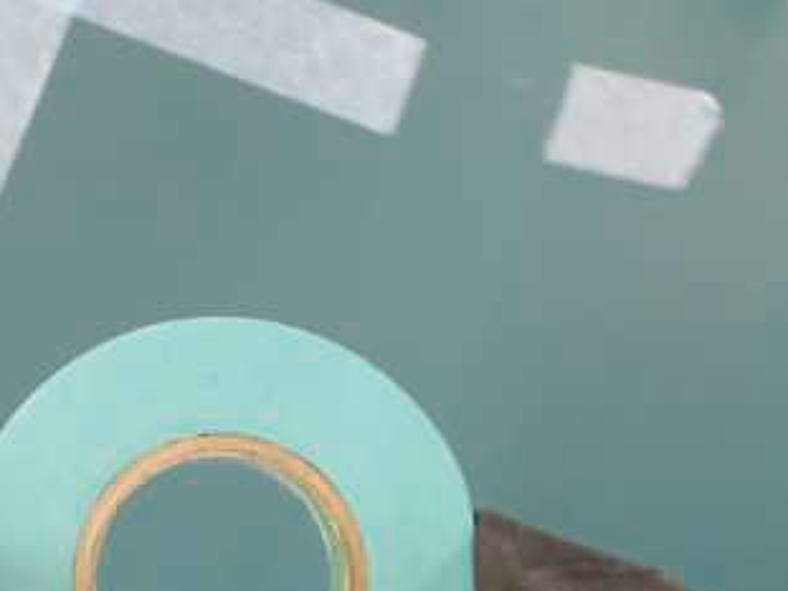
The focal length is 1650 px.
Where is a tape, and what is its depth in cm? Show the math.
Pixel: (622, 128)
Opposite edges: (558, 111), (709, 146)
Apparent span = √((709 − 558)² + (146 − 111)²) = 155 px
True span ≈ 2.7 cm
Distance = focal length × true span / apparent span = 1650 × 2.7 / 155 = 28.7 cm
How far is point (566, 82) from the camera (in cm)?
28.2
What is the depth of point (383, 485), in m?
0.166
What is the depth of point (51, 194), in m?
0.272
